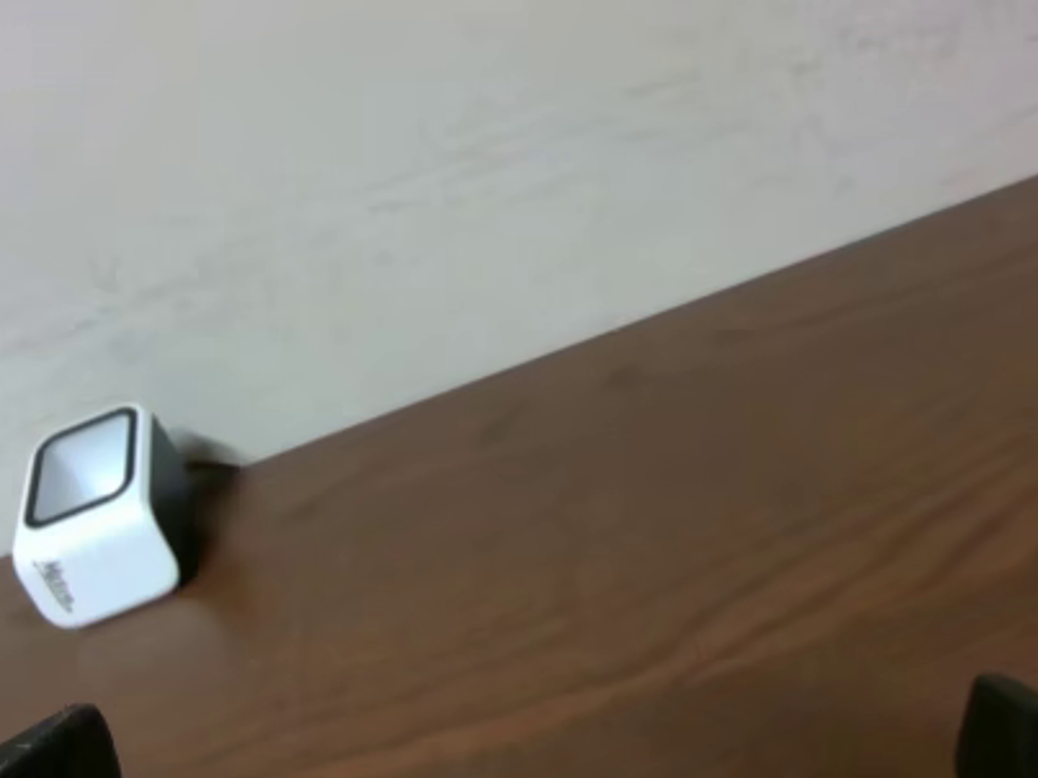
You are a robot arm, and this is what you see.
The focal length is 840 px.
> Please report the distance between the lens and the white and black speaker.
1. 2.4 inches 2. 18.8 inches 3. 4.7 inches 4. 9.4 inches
2.
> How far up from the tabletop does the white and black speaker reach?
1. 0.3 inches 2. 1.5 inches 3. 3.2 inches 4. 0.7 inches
3.
